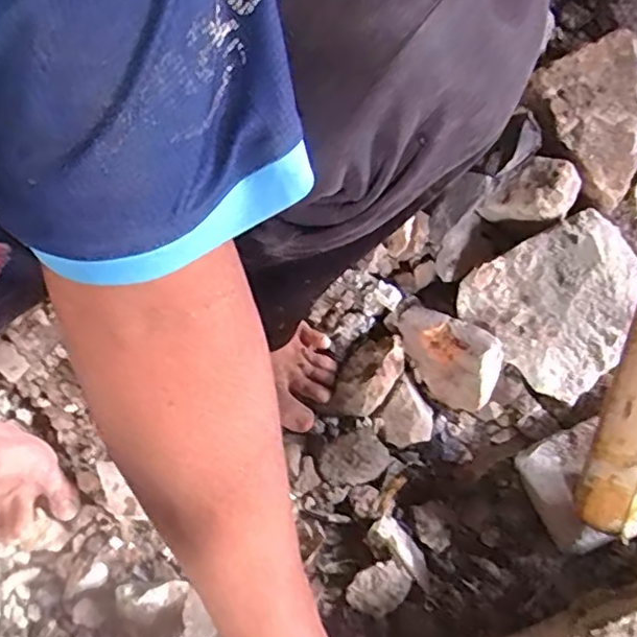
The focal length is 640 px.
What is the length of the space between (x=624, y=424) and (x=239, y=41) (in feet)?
1.26

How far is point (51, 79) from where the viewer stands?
182 millimetres

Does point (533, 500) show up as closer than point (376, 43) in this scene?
No

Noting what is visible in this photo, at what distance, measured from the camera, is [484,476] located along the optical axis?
0.62 meters

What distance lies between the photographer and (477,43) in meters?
0.21

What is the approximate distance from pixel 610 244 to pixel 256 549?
443mm

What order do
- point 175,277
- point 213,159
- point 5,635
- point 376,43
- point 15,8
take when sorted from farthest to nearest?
point 5,635, point 175,277, point 213,159, point 376,43, point 15,8

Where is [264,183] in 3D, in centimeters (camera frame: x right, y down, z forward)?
(-2.0, -5.1, 24.0)

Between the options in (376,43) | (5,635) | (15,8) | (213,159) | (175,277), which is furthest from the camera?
(5,635)

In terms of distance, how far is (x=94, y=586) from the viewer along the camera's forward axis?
22.90 inches

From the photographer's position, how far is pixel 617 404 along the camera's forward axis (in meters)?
0.46

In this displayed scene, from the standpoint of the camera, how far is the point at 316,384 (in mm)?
618

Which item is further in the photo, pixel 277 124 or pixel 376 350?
pixel 376 350

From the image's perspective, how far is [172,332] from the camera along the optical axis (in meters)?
0.28

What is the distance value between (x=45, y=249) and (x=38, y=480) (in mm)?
423

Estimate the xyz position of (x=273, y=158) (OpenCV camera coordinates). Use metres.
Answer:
(-0.017, -0.059, 0.232)

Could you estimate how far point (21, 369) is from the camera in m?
0.61

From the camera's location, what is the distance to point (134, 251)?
0.23 m

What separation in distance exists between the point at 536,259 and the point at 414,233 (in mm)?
126

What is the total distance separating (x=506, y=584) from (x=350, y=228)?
0.42 m

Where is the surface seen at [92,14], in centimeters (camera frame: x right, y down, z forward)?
(-6.2, -8.3, 17.2)

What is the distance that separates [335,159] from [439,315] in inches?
15.55

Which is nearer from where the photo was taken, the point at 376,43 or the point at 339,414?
the point at 376,43
